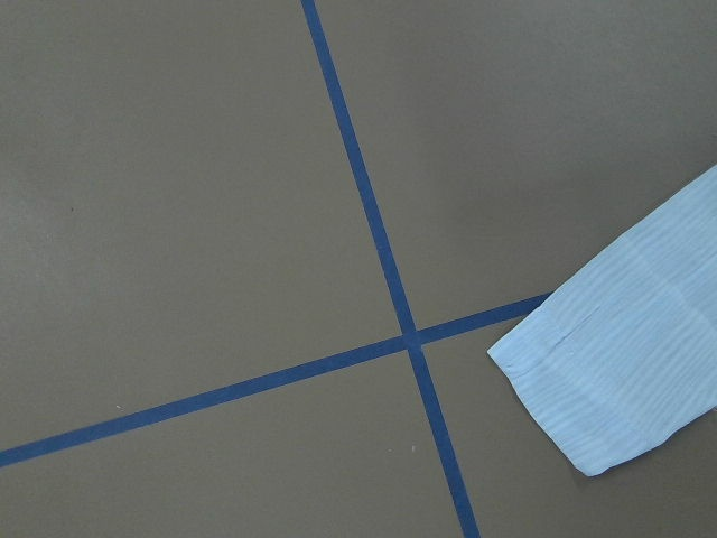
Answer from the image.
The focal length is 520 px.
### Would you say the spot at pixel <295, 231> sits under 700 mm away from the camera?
Yes.

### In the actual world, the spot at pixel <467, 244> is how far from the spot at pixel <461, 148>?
72 mm.

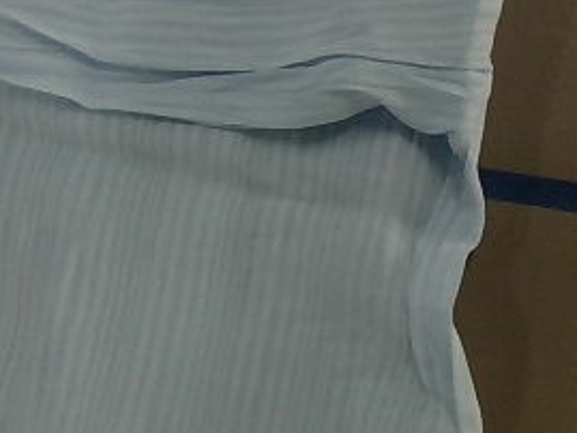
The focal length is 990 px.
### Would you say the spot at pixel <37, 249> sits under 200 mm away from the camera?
No.

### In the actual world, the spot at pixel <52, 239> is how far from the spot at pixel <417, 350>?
127 mm.

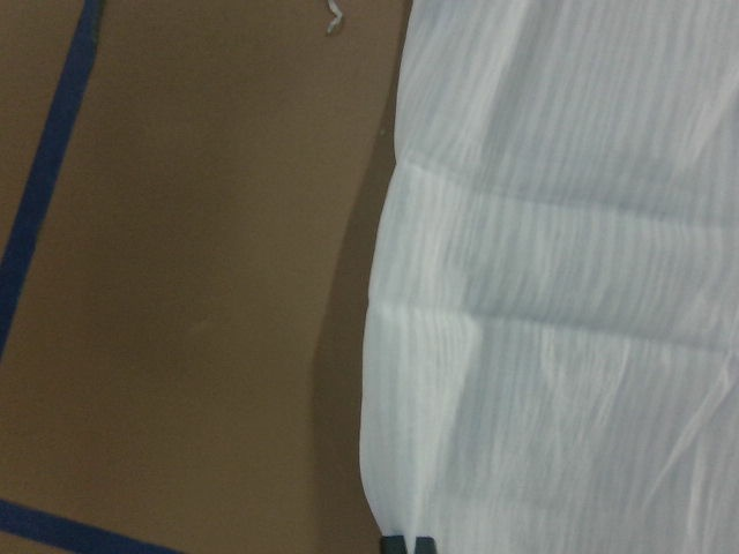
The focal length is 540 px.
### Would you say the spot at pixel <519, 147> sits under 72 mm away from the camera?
No.

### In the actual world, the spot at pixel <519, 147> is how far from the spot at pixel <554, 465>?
104 mm.

